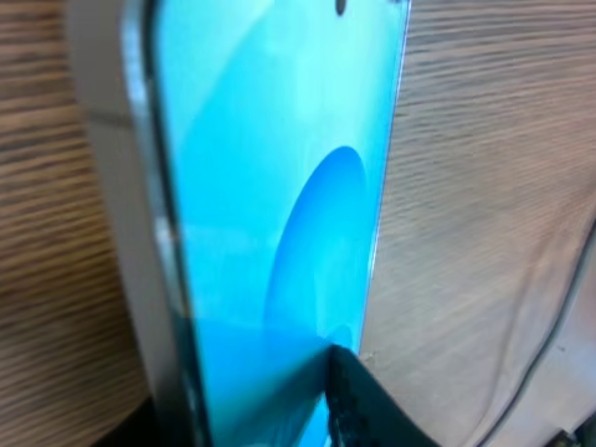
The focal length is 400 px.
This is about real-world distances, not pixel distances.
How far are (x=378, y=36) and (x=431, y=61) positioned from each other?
0.104 ft

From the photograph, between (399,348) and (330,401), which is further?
(399,348)

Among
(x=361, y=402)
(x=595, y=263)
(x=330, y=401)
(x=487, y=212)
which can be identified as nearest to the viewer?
(x=361, y=402)

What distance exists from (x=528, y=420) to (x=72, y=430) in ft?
1.303

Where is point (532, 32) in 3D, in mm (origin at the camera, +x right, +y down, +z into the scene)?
(67, -54, 118)

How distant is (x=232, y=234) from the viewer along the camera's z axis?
6.2 centimetres

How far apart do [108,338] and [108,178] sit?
0.038 metres

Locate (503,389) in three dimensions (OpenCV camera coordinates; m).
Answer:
(0.134, 0.109, 0.269)

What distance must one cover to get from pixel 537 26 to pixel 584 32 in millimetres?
28

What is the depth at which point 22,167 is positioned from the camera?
0.195 ft

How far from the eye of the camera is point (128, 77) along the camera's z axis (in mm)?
49

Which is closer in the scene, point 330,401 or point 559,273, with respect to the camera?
point 330,401

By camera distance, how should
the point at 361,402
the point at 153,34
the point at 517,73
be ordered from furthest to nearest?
the point at 517,73 > the point at 361,402 > the point at 153,34

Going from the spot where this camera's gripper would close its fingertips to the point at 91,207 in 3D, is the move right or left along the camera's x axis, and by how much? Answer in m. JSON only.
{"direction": "left", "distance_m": 0.029}

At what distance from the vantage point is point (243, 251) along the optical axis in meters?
0.065

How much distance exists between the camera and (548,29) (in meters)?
0.122

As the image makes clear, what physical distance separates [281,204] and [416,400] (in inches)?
6.38

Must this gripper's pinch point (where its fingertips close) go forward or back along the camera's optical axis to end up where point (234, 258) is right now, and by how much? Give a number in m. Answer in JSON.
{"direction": "back", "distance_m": 0.032}

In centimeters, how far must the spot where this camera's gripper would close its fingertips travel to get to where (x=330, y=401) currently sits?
1.7

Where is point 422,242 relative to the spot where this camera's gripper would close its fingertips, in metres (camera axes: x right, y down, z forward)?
(0.047, -0.028, 0.039)

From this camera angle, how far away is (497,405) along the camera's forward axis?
27.9 centimetres

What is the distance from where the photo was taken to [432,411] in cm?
21.2

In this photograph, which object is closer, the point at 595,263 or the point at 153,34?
the point at 153,34

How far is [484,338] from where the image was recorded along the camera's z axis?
0.206m

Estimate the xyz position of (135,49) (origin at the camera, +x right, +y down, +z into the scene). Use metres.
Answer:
(-0.020, -0.021, 0.047)

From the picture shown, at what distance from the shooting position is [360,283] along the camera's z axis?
0.107m

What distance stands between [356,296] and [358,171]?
37 millimetres
